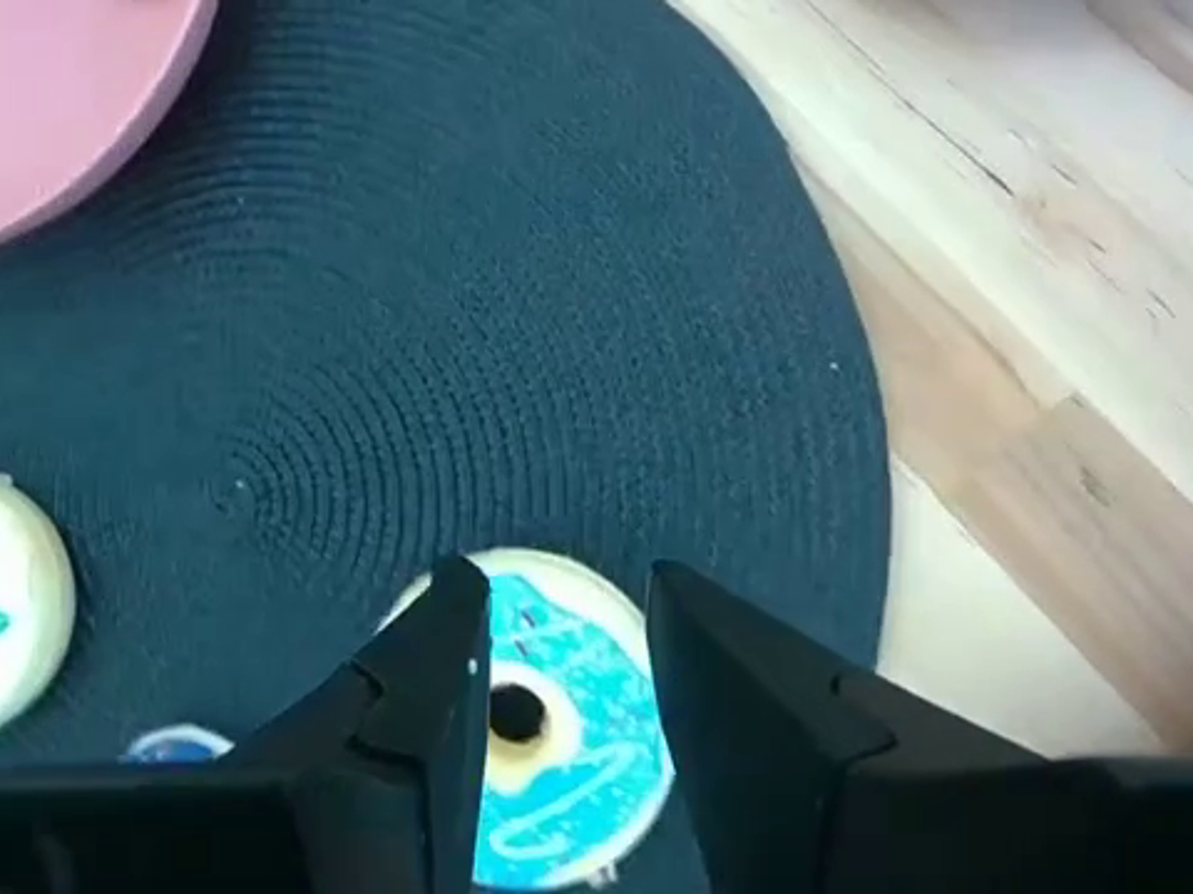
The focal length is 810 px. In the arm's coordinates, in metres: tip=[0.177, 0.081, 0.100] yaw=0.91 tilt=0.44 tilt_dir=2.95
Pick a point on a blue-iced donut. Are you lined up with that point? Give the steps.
Blue-iced donut: pixel (550, 721)
Going straight down, the gripper lands at: (614, 532)
Gap right in the image ≈ -0.014 m
Gap up in the image ≈ -0.045 m
Image right, in the arm's axes = (cos(yaw), sin(yaw)) = (cos(0.91), sin(0.91)) = (0.614, 0.790)
Image up, in the arm's axes = (-sin(yaw), cos(yaw)) = (-0.790, 0.614)
Move = gap right · image right + gap up · image up = -0.014 · (0.614, 0.790) + (-0.045) · (-0.790, 0.614) = (0.027, -0.039) m
Target = tip + move = (0.177, 0.081) + (0.027, -0.039) = (0.204, 0.042) m
Length of the move = √(0.027² + (-0.039)²) = 0.047 m
Lined up (within 0.02 m)? 0.047 ≥ 0.02, so no
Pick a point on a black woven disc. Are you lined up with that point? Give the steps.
Black woven disc: pixel (438, 324)
Going straight down, the gripper lands at: (614, 532)
Gap right in the image ≈ -0.052 m
Gap up in the image ≈ 0.060 m
Image right, in the arm's axes = (cos(yaw), sin(yaw)) = (cos(0.91), sin(0.91)) = (0.614, 0.790)
Image up, in the arm's axes = (-sin(yaw), cos(yaw)) = (-0.790, 0.614)
Move = gap right · image right + gap up · image up = -0.052 · (0.614, 0.790) + 0.060 · (-0.790, 0.614) = (-0.079, -0.004) m
Target = tip + move = (0.177, 0.081) + (-0.079, -0.004) = (0.098, 0.077) m
Length of the move = √((-0.079)² + (-0.004)²) = 0.079 m
Lined up (within 0.02 m)? 0.079 ≥ 0.02, so no
